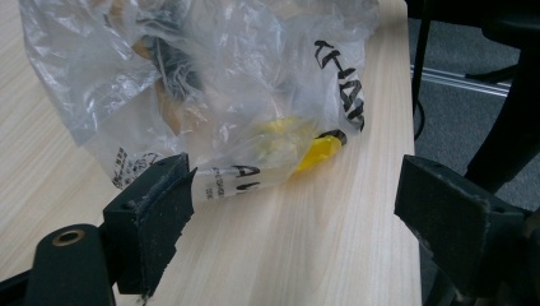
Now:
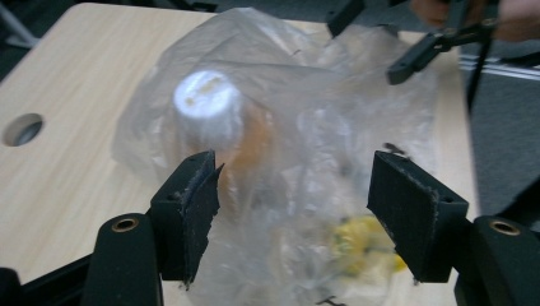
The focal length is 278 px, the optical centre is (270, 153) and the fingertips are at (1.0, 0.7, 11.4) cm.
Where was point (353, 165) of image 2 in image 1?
[292, 82]
